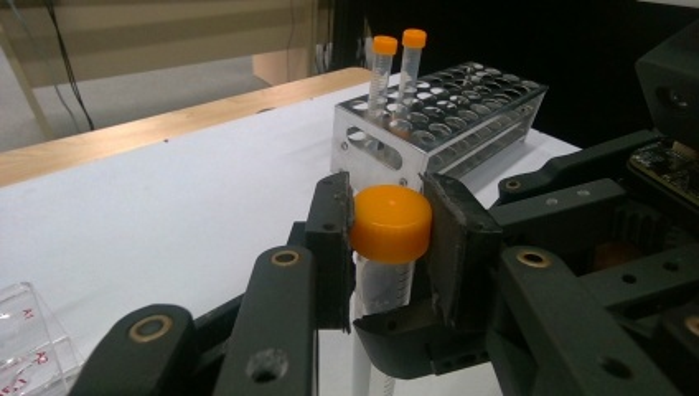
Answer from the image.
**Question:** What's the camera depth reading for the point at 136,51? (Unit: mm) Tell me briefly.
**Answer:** I'd say 1294 millimeters.

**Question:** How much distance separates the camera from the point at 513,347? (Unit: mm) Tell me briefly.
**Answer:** The point at 513,347 sits about 70 millimeters away.

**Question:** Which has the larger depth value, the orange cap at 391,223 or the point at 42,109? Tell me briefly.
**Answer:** I think the point at 42,109.

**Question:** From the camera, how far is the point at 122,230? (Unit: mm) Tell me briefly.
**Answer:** Depth: 279 millimeters.

